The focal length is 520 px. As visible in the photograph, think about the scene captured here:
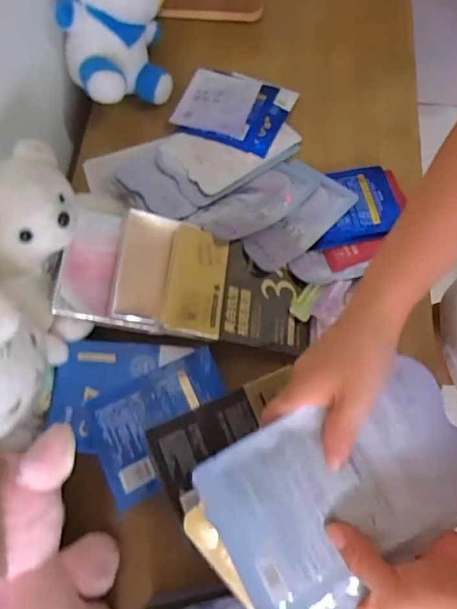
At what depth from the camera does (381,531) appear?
39.3 centimetres

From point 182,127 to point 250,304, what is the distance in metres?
0.30

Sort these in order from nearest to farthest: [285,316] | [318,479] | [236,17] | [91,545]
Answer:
[318,479]
[91,545]
[285,316]
[236,17]

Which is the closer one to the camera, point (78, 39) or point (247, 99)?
point (78, 39)

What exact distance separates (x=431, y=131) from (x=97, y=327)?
4.032 ft

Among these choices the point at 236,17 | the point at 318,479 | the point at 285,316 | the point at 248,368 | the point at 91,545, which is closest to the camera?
the point at 318,479

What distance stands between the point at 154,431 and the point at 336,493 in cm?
24.1

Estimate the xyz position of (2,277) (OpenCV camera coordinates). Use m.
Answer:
(-0.240, -0.031, 0.567)

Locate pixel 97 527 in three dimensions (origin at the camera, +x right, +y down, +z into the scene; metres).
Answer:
(-0.139, 0.235, 0.597)

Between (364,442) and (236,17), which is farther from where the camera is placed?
(236,17)

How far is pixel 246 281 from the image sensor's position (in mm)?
625

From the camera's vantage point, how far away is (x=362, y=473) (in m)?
0.40

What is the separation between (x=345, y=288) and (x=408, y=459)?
29.0 centimetres

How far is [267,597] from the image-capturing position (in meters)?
0.38

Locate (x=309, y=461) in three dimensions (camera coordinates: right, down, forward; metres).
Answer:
(0.061, 0.114, 0.396)

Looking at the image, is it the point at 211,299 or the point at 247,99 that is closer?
the point at 211,299

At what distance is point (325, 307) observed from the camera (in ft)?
2.11

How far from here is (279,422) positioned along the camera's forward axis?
1.291 feet

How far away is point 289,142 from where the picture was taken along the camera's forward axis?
2.428ft

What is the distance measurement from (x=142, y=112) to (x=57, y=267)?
0.31m

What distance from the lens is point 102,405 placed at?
58.7cm

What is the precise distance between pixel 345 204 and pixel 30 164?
398 mm

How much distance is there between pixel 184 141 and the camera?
72.2cm
